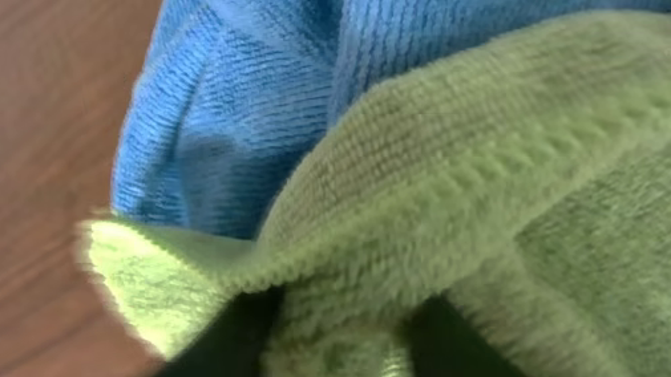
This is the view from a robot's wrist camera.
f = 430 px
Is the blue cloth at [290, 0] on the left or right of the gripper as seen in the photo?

left

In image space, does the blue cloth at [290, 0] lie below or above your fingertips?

above

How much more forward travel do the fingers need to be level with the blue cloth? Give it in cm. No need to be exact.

4

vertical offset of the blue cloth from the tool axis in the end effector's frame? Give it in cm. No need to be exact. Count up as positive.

6

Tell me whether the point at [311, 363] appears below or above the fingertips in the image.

below

